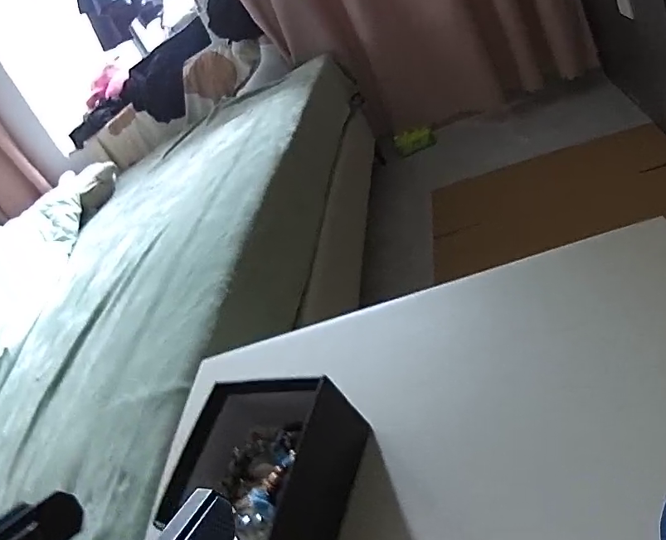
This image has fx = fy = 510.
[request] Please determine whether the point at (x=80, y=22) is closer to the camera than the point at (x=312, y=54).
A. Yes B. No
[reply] B
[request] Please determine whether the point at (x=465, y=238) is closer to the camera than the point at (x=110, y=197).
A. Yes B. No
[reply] A
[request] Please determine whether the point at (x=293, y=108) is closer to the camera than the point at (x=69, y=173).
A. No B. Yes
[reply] B
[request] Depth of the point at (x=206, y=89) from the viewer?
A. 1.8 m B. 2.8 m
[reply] A
